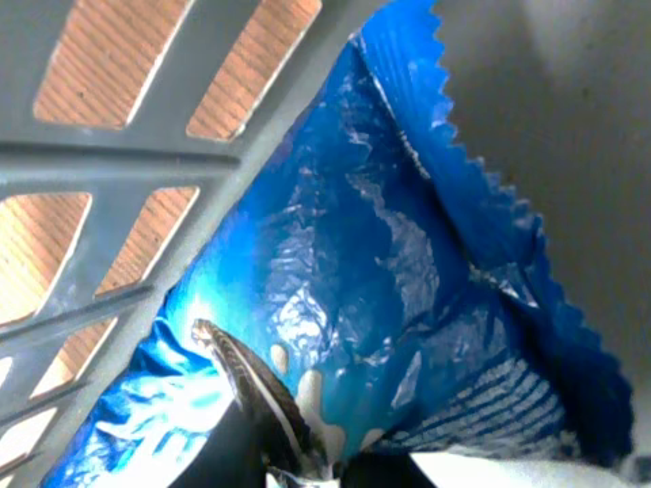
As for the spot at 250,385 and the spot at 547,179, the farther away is the spot at 547,179.
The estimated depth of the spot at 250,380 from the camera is 7 centimeters.
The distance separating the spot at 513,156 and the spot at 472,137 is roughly 1 centimeter.
